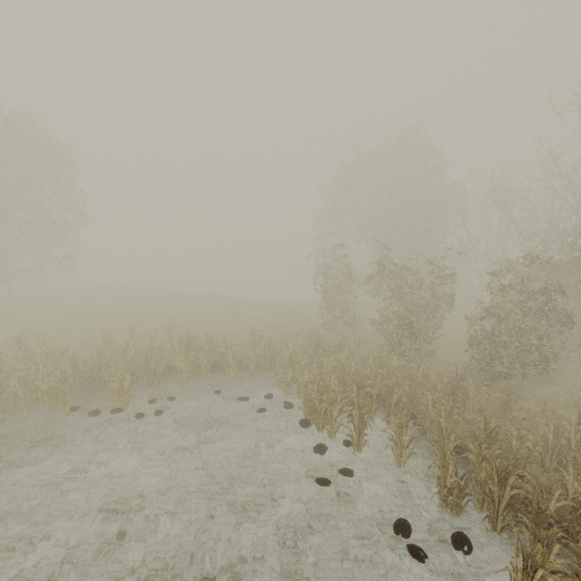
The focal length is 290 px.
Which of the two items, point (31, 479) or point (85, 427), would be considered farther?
point (85, 427)

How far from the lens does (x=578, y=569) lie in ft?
17.6

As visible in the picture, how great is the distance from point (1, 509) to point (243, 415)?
6455 millimetres

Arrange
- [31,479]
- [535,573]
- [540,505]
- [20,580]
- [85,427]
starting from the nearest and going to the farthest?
[535,573]
[20,580]
[540,505]
[31,479]
[85,427]

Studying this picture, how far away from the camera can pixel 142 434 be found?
376 inches

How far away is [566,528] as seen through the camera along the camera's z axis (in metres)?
6.70

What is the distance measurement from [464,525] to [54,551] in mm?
9084

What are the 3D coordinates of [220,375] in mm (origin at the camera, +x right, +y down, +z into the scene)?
(-3311, 3995, 13672)

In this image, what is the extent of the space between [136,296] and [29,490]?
24.4 meters

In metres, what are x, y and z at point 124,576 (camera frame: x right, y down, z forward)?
(-3.24, 5.58, 5.68)

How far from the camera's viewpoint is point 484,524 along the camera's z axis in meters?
6.90

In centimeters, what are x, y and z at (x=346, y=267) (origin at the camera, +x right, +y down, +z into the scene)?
(340, -141, 1770)

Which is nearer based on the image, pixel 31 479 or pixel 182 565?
pixel 182 565

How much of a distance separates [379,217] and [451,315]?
1051 centimetres

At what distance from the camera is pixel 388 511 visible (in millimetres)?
7262

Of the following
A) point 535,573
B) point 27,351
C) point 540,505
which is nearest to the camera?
point 535,573

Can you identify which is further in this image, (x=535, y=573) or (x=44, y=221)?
(x=44, y=221)

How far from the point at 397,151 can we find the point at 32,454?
31476mm

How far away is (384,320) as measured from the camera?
15375 millimetres

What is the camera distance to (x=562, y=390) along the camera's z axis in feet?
41.5

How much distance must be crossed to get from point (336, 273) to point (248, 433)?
36.0 ft

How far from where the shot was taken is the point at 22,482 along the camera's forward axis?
7.57 metres

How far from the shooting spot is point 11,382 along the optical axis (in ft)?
33.9
